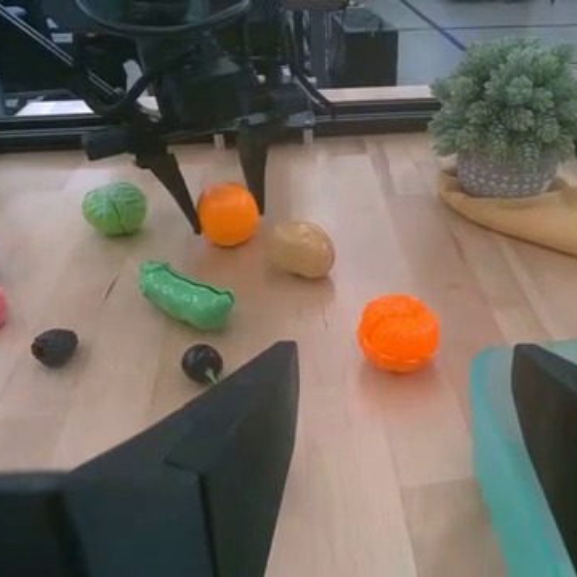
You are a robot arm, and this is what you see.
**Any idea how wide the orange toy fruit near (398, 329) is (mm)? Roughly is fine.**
Just about 50 mm.

